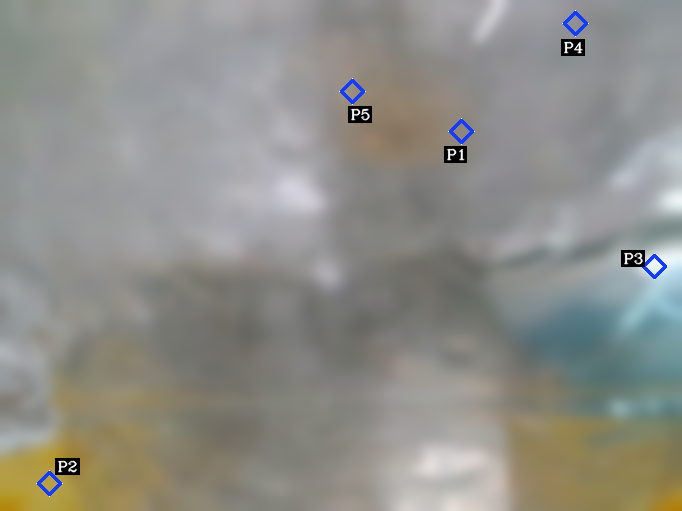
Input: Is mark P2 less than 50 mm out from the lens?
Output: no
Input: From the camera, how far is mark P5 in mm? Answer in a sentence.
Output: The distance from the camera to mark P5 comes out to 143 mm.
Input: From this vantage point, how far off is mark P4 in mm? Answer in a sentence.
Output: Along the camera's viewing axis, mark P4 is 145 mm out.
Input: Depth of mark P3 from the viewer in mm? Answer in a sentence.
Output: The camera sees mark P3 at a depth of 149 mm.
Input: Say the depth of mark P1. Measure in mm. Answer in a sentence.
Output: Mark P1 has a depth from the camera of 145 mm.
